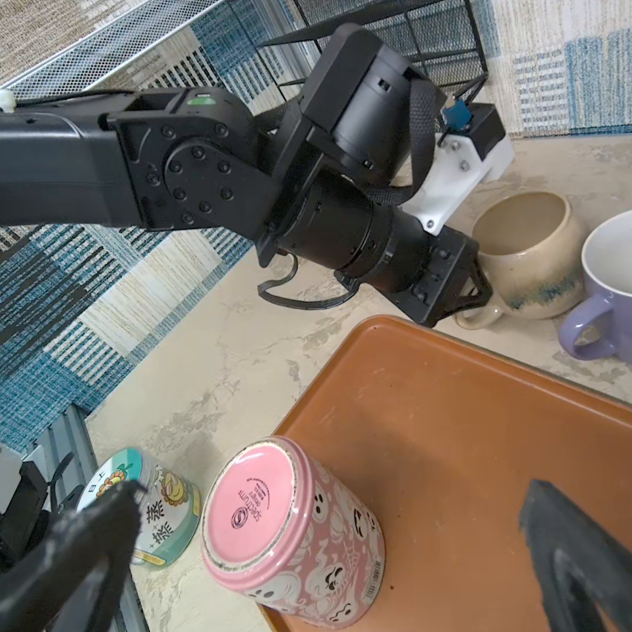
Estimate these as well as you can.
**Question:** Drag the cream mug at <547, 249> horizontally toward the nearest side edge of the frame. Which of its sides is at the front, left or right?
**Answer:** right

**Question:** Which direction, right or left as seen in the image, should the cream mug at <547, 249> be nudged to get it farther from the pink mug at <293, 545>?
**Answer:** right

